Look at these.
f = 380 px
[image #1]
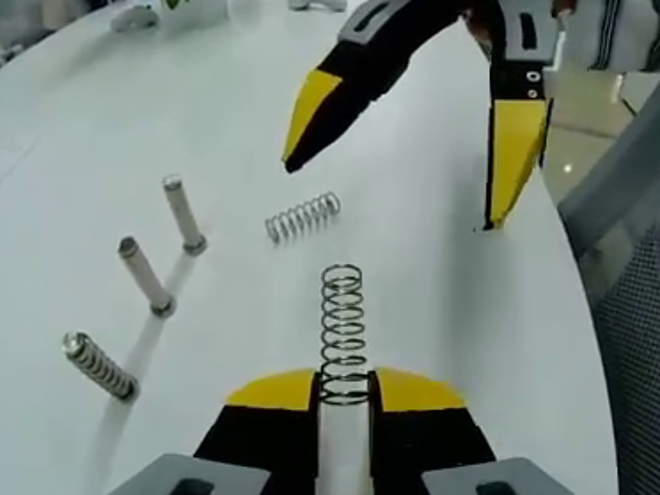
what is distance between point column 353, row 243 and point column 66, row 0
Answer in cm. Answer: 148.2 cm.
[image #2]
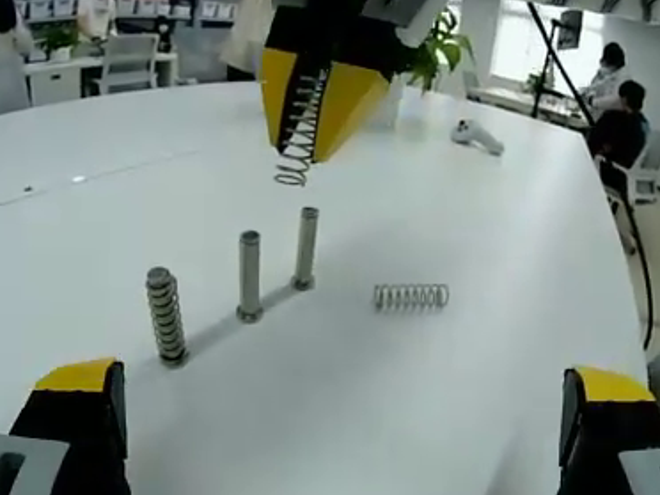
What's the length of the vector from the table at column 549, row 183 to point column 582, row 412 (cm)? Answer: 61.7 cm.
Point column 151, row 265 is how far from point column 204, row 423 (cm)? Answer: 14.4 cm.
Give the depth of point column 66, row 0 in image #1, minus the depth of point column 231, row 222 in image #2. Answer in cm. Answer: 56.5 cm.
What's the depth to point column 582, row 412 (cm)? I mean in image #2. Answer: 7.5 cm.
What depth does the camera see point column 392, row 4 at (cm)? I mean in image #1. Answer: 16.0 cm.
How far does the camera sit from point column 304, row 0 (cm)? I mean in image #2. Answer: 14.4 cm.
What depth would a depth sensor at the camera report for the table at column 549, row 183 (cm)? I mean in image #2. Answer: 57.8 cm.
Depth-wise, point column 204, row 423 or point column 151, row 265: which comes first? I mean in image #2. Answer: Point column 204, row 423.
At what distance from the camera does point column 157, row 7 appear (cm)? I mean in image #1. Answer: 65.9 cm.
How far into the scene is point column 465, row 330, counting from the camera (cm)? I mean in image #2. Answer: 24.0 cm.
